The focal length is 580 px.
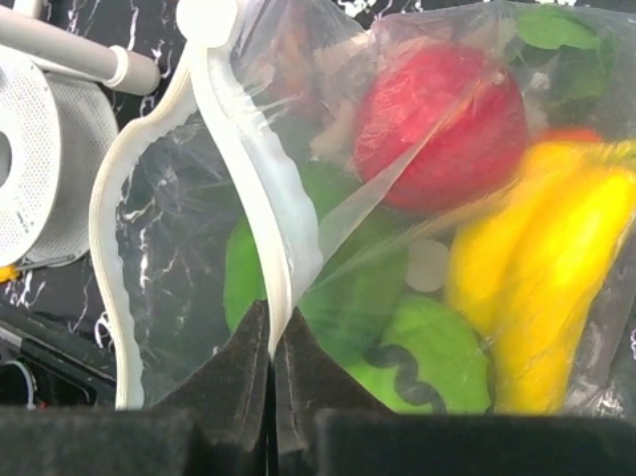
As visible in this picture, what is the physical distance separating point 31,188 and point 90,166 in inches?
2.30

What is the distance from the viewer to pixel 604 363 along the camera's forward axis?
1.070ft

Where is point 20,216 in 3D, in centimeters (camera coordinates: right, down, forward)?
(-25.9, -1.9, 48.4)

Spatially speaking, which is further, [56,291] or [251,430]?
[56,291]

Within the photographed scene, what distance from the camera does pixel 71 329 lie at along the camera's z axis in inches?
21.69

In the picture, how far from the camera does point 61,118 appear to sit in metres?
0.466

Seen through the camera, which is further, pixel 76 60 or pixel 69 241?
pixel 69 241

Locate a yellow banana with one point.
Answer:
(546, 269)

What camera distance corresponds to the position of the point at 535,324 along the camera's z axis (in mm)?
257

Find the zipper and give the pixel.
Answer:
[248,178]

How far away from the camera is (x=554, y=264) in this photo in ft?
0.830

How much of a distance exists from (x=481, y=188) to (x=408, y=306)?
6.0 centimetres

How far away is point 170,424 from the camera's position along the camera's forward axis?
0.035 m

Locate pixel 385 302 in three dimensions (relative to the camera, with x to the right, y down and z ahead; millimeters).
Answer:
(28, 27, 244)

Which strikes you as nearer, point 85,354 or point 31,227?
point 31,227

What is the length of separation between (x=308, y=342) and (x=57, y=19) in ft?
1.905

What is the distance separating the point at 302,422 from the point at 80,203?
19.10 inches

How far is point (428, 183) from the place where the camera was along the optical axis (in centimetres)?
24.2

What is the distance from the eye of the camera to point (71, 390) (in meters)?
0.549
